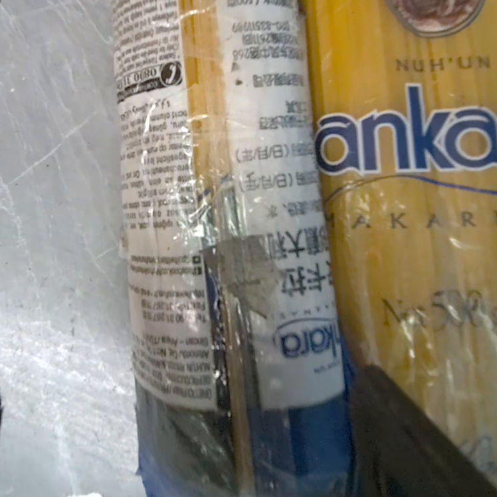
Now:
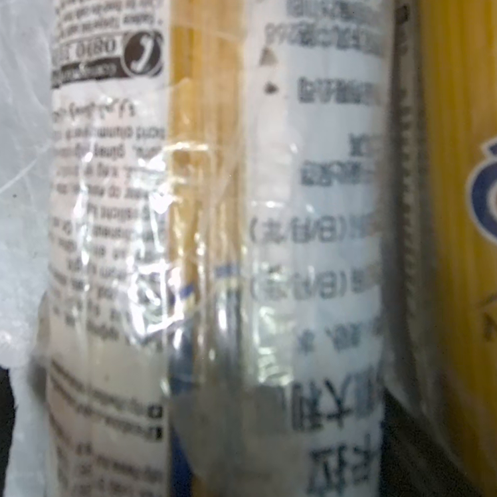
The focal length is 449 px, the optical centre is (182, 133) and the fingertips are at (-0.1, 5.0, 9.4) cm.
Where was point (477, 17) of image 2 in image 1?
[313, 54]
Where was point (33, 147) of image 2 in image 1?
[59, 134]
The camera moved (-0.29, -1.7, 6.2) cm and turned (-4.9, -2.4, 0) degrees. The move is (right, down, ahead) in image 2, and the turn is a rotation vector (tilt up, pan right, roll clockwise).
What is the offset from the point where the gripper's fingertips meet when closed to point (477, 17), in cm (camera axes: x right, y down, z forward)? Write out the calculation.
Match in image 1: (313, 54)
Lens distortion: small
Corrected for the turn = (313, 54) rotated by (4.9, 2.4, 0) degrees = (336, 12)
Disparity in x = 336 - 477 = -141 px
Pixels from centre = 336 - 182 = 154 px
Depth = (focal length · move right - pixels from centre · move ahead) / disparity = (449 · (-0.29) - 154 · 6.2) / (-141) = (-130.21 - 954.8) / (-141) = -1085.01 / (-141) = 7.7 cm
Right of the camera = (x - centre x) · depth / focal length = (477 - 182) · 7.7 / 449 = 5.1 cm
Down from the camera = (y - centre y) · depth / focal length = (17 - 133) · 7.7 / 449 = -2.0 cm
From the fingertips = (right, down, depth) - fingertips = (5.1, -2.0, 7.7) - (-0.1, 5.0, 9.4) = (5.2, -7.0, -1.7) cm
Between the fingers? no
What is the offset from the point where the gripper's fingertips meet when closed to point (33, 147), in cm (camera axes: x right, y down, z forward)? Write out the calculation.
Match in image 1: (59, 134)
Lens distortion: small
Corrected for the turn = (59, 134) rotated by (4.9, 2.4, 0) degrees = (79, 96)
Disparity in y = 96 - 147 = -51 px
Pixels from centre = 96 - 133 = -37 px
Depth = (focal length · move down - pixels from centre · move ahead) / disparity = (449 · (-1.7) - (-37) · 6.2) / (-51) = (-763.3 - (-229.4)) / (-51) = -533.9 / (-51) = 10.5 cm
Right of the camera = (x - centre x) · depth / focal length = (33 - 182) · 10.5 / 449 = -3.5 cm
Down from the camera = (y - centre y) · depth / focal length = (147 - 133) · 10.5 / 449 = 0.3 cm
From the fingertips = (right, down, depth) - fingertips = (-3.5, 0.3, 10.5) - (-0.1, 5.0, 9.4) = (-3.4, -4.7, 1.1) cm
Between the fingers? no
